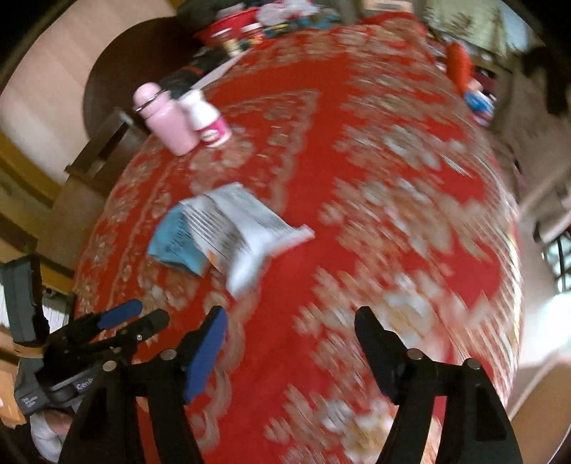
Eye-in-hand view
Q1. Give me the difference in range between the point at (x=116, y=170) and the point at (x=334, y=265), the first being farther. (in m)
A1. approx. 0.523 meters

Q2. Depth to the point at (x=340, y=122), please. (in m)
A2. approx. 0.264 meters

Q3. The point at (x=245, y=180) — depth in m?
A3. approx. 0.268 meters

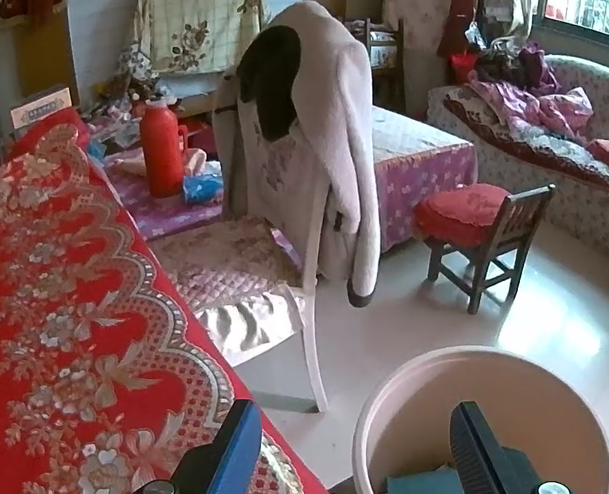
Q4. Depth to the point at (x=578, y=234), please. (in m)
A4. approx. 1.923 meters

Q5. The point at (x=601, y=392) — depth in m?
A5. approx. 1.128 meters

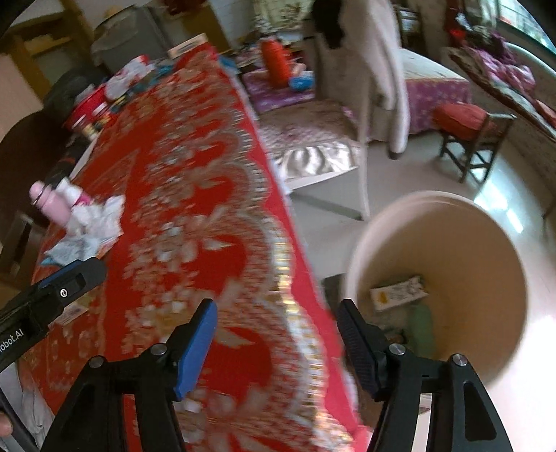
Q6. Depth to the point at (x=308, y=323), please. (in m)
A6. approx. 0.183 meters

Q7. The point at (x=365, y=222) — depth in m?
A7. approx. 1.054 meters

